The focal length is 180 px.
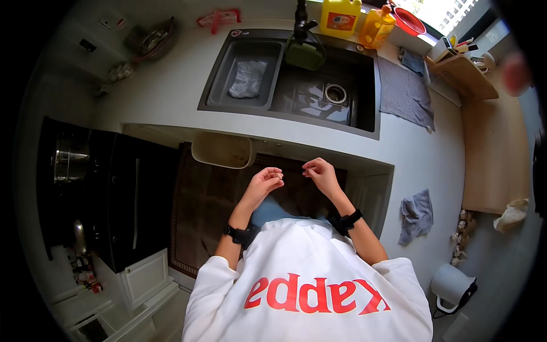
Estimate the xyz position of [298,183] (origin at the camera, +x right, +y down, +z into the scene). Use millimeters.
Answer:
(132, 69, 1221)

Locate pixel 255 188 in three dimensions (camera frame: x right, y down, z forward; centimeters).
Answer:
(-5.6, 3.5, 40.8)

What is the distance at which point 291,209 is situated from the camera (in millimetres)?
1281

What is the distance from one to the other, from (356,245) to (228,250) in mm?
301

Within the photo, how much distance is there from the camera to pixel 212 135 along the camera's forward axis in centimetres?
88.8

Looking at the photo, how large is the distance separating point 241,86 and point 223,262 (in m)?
0.646

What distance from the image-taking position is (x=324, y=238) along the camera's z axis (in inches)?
13.44

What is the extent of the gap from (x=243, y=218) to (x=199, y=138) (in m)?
0.703

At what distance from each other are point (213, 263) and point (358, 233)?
336 millimetres

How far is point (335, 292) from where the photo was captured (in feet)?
0.669

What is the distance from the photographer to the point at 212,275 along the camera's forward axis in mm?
298

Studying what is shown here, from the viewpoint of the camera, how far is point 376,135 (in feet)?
1.722

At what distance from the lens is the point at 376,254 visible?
0.333 m

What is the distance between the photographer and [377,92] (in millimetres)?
534

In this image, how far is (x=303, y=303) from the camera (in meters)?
0.189

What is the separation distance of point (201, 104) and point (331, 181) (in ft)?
1.747

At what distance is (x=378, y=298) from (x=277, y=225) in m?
0.310

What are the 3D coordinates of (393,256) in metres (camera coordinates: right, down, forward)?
(0.429, 0.312, 0.506)
